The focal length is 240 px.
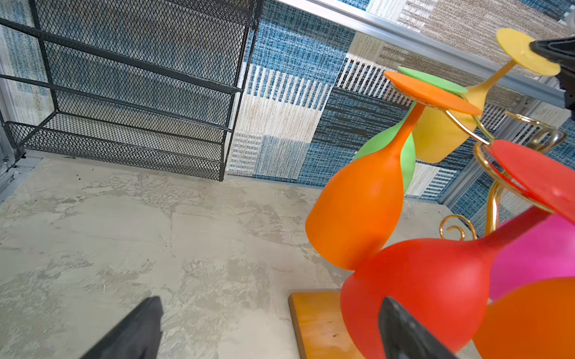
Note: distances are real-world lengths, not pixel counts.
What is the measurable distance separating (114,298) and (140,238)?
0.10 m

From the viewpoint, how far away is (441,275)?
0.567 ft

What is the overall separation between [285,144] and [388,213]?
0.42 metres

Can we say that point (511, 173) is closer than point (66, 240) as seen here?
Yes

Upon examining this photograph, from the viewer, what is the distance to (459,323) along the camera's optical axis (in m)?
0.17

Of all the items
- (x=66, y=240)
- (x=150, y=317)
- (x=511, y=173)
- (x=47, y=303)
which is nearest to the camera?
(x=150, y=317)

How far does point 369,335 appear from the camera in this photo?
20.1cm

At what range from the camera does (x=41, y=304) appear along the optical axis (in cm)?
28.3

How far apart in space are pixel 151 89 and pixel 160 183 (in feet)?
0.59

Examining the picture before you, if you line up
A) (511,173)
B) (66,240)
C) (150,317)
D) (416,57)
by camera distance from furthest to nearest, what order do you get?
(416,57) > (66,240) > (511,173) > (150,317)

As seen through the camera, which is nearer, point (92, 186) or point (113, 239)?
point (113, 239)

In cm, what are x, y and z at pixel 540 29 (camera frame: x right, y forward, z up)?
(58.1, 60.3, 32.6)

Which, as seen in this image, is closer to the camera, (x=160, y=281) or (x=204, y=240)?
(x=160, y=281)

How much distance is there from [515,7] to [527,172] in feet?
2.16

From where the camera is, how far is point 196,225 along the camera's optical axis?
17.80 inches

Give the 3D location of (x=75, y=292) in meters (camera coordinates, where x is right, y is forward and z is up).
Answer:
(-0.282, 0.305, -0.141)

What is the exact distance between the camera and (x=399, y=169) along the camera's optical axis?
9.08 inches

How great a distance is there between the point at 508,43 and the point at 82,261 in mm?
620

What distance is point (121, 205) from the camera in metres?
0.43

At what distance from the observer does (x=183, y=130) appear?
49.8 centimetres

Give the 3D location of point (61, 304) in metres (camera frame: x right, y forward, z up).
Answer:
(-0.288, 0.290, -0.149)

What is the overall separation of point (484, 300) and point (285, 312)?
279mm

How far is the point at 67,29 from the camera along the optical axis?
38.0 centimetres
